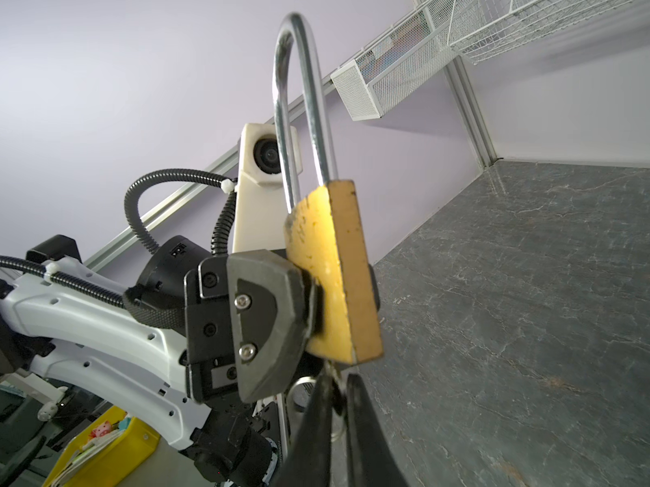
sideways and up-down fingertip shift to the long steel shackle at pixel [319, 114] ... 0.004 m left / 0.080 m up
tool-frame planar gripper move to the padlock at pixel [331, 270] ... 0.001 m left / 0.046 m up
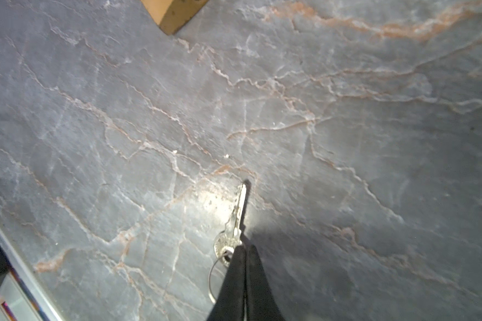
sideways and up-down fingertip shift to the small key at pixel [239, 212] ... 0.002 m left / 0.013 m up
